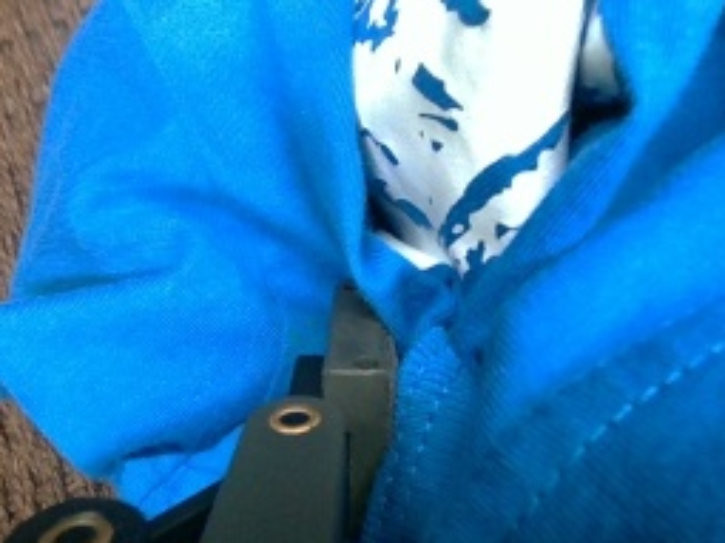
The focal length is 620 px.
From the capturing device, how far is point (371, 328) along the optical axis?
0.105m

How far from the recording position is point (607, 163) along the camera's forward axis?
0.295 feet

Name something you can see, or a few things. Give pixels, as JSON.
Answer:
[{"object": "blue shirt", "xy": [194, 237]}]

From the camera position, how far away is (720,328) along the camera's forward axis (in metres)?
0.070

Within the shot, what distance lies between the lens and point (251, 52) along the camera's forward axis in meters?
0.115

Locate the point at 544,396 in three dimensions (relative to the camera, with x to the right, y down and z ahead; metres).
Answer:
(0.021, 0.015, 0.071)

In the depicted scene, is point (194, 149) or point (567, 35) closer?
point (567, 35)

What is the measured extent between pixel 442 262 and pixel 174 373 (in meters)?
0.055

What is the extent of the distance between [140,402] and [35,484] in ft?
0.369

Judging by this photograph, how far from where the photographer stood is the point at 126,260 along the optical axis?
0.377ft

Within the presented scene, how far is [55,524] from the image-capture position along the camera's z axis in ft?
0.195

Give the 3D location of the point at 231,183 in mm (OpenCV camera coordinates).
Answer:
(-26, -18, 124)

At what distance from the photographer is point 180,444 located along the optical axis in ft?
0.382

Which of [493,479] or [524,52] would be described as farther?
[524,52]

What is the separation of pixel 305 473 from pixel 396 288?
5.4 centimetres

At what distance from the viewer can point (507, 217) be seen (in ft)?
0.326
